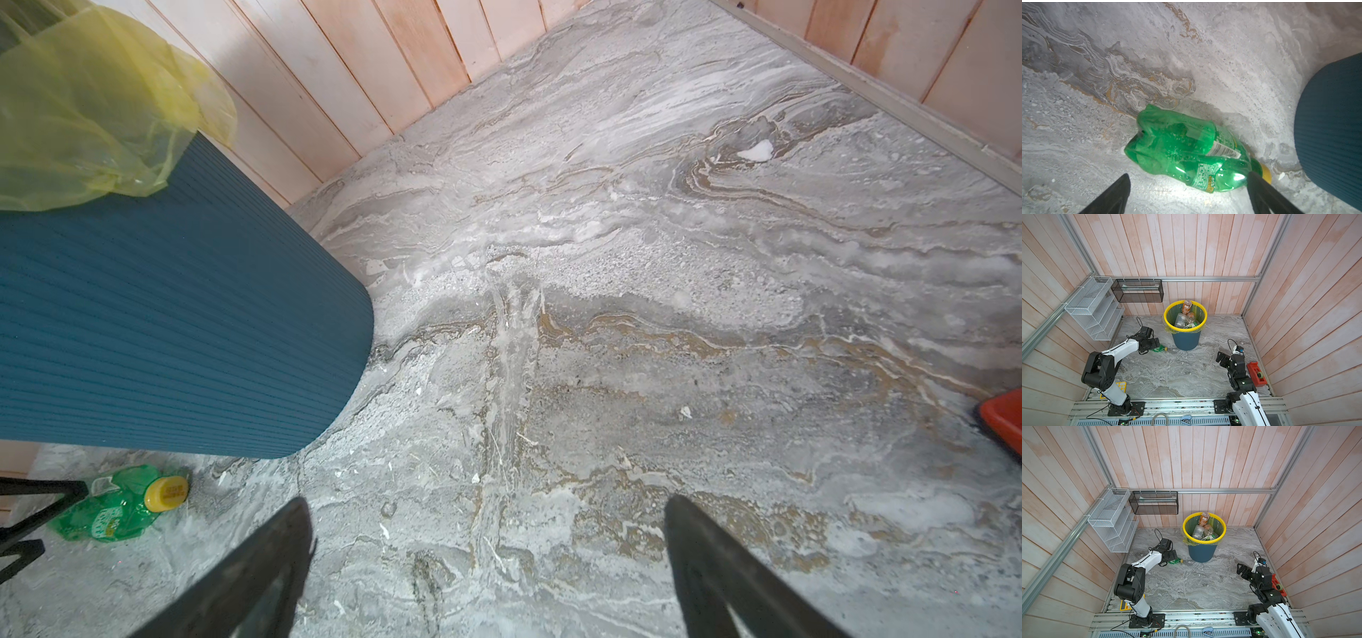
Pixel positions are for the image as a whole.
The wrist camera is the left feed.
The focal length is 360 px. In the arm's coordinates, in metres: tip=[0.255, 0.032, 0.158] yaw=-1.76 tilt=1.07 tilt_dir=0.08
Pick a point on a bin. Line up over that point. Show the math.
Bin: at (165, 332)
Where the gripper would land: (594, 527)
Gap right in the picture: about -0.193 m
Gap up in the picture: about 0.092 m
Picture right, in the arm's axes = (cos(yaw), sin(yaw)) = (cos(-1.76), sin(-1.76)) = (-0.188, -0.982)
Picture up, in the arm's axes = (-sin(yaw), cos(yaw)) = (0.982, -0.188)
Move = gap right * picture right + gap up * picture up = -0.193 * (-0.188, -0.982) + 0.092 * (0.982, -0.188) = (0.127, 0.172) m
Goal = tip + move = (0.255, 0.032) + (0.127, 0.172) = (0.382, 0.204) m
Length of the move = sqrt(0.127^2 + 0.172^2) = 0.214 m
Lined up before moving (within 0.02 m)? 0.214 >= 0.02, so no
